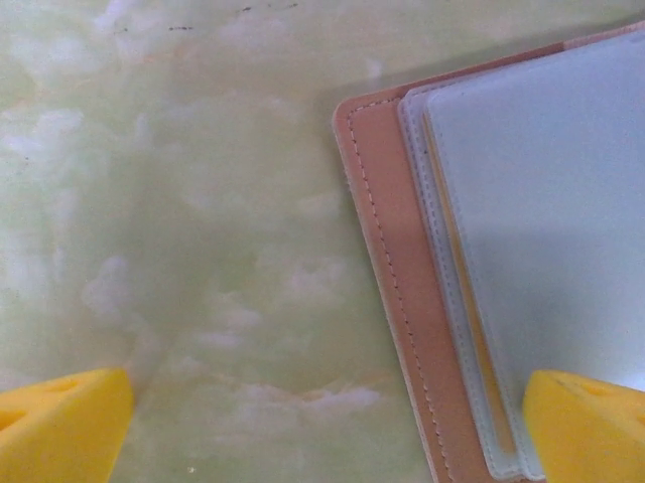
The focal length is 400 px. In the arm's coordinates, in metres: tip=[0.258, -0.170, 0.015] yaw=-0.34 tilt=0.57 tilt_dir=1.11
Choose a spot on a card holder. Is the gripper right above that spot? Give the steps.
Card holder: at (403, 303)
Where the gripper would land: (326, 361)
Gap right in the image ≈ 0.019 m
Gap up in the image ≈ 0.014 m
Image right, in the arm's axes = (cos(yaw), sin(yaw)) = (cos(-0.34), sin(-0.34)) = (0.943, -0.333)
Image up, in the arm's axes = (-sin(yaw), cos(yaw)) = (0.333, 0.943)
Move = gap right × image right + gap up × image up = 0.019 × (0.943, -0.333) + 0.014 × (0.333, 0.943) = (0.023, 0.007) m
New position = tip + move = (0.258, -0.170) + (0.023, 0.007) = (0.281, -0.163) m
Distance to move = √(0.023² + 0.007²) = 0.024 m
Lined up (within 0.02 m)? 0.024 ≥ 0.02, so no
